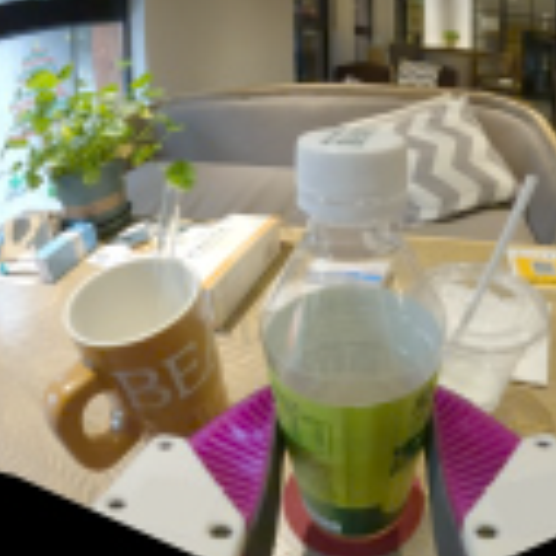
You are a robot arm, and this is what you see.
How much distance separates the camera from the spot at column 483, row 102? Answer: about 108.2 cm
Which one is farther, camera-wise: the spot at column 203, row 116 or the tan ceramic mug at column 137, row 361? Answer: the spot at column 203, row 116
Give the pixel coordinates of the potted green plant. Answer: column 85, row 146
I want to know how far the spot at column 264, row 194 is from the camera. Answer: about 126.1 cm
